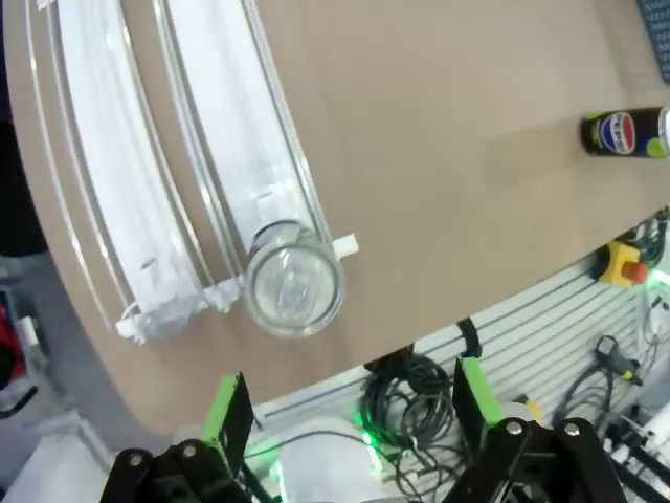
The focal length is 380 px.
### How far does the spot at pixel x=514, y=453 lie from the point of view of this shot?
Options: 8.3 cm | 5.5 cm | 12.4 cm
8.3 cm

### Can you measure the spot at pixel x=60, y=209 to the spot at pixel x=389, y=466?
Options: 54.5 cm | 93.7 cm
54.5 cm

### Would you say the spot at pixel x=389, y=466 or the spot at pixel x=60, y=209 is farther from the camera?
Options: the spot at pixel x=389, y=466 | the spot at pixel x=60, y=209
the spot at pixel x=389, y=466

### Checking: how far is the spot at pixel x=296, y=326 from my camera right now?
Options: 21.2 cm | 44.9 cm
21.2 cm

